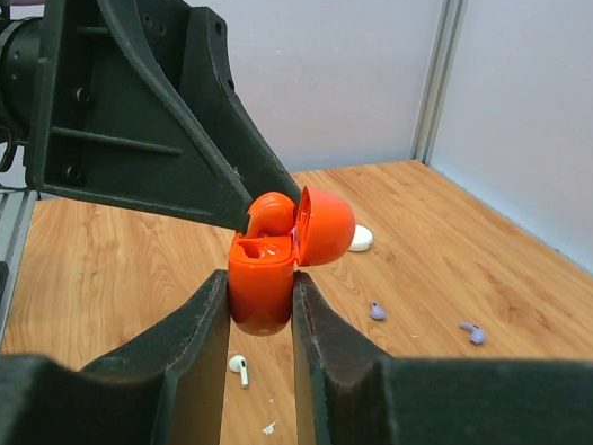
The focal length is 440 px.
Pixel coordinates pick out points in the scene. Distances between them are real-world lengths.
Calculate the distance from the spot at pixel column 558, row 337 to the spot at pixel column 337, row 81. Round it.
The distance is about 21in.
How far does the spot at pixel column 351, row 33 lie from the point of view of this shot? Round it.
It's roughly 30in from the lens.
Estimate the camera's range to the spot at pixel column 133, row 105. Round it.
It's about 6in away.
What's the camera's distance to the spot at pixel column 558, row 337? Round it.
It's about 19in away.
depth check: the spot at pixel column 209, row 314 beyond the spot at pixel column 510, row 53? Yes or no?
No
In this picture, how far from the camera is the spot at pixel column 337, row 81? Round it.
The depth is 31in.
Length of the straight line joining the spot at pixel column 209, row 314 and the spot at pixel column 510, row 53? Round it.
30in or so.
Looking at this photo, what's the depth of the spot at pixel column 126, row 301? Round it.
About 19in from the camera.
